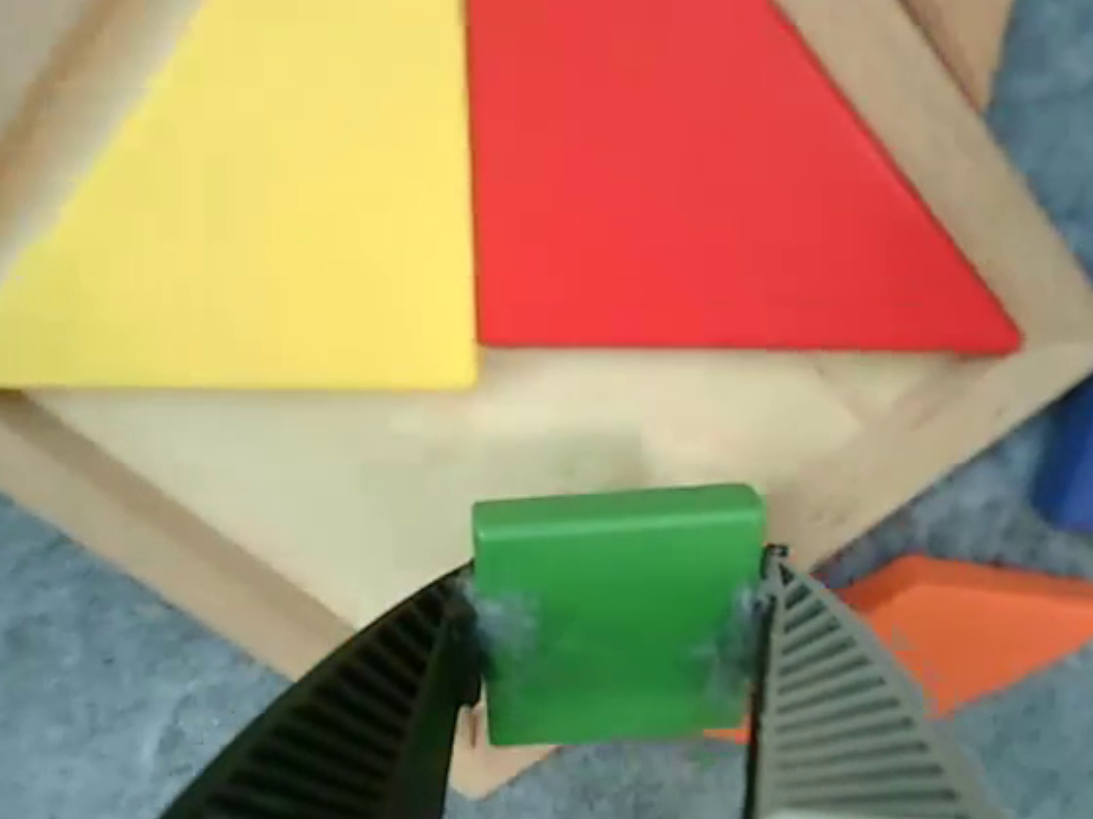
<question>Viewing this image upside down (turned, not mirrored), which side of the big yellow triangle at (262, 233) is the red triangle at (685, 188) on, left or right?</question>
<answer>Left</answer>
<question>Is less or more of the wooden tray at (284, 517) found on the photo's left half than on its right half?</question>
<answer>More</answer>
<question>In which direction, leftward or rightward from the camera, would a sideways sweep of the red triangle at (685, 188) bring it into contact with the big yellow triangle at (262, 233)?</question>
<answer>Leftward</answer>
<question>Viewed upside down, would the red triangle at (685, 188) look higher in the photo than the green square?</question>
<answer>No</answer>
